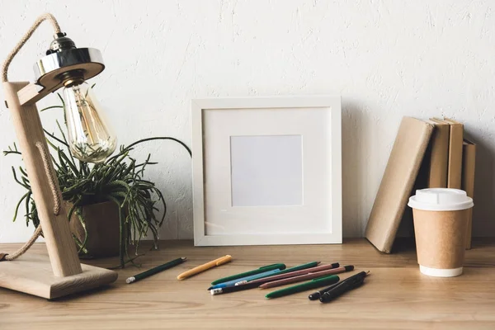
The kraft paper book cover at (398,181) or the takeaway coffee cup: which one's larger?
the kraft paper book cover
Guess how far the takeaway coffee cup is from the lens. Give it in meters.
1.25 metres
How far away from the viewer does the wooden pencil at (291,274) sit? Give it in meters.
1.25 metres
